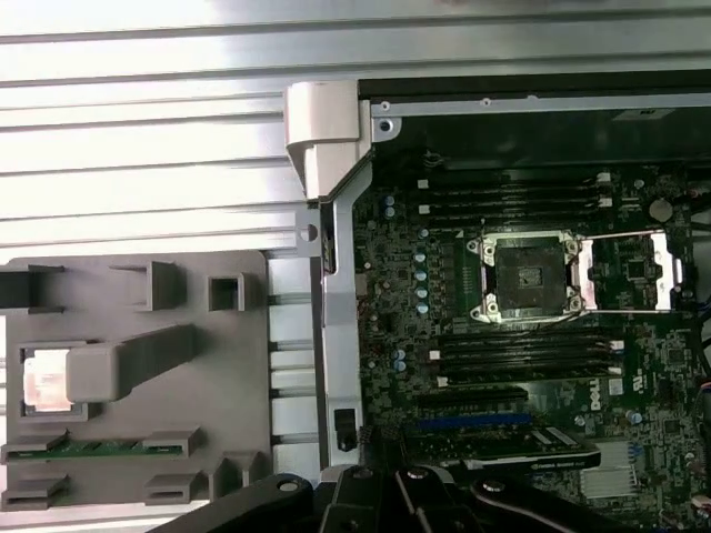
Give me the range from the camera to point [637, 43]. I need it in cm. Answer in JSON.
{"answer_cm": 38.8}
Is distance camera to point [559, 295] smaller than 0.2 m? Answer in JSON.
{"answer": false}
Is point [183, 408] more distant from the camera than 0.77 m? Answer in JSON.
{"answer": false}
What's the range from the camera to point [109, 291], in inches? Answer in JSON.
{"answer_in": 14.5}
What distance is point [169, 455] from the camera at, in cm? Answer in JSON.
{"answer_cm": 34.3}
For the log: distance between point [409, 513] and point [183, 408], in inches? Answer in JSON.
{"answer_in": 12.4}
